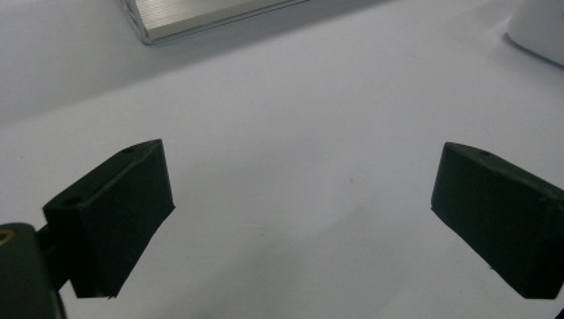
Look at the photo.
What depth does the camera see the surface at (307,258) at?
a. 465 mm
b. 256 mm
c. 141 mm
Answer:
c
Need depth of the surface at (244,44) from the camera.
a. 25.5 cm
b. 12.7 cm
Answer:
a
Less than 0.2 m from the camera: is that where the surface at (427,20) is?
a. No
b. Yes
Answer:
a
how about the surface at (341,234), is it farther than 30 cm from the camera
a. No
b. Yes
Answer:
a
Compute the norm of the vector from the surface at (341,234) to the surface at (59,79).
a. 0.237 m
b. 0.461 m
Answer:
a
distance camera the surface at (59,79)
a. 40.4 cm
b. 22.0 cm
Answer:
b
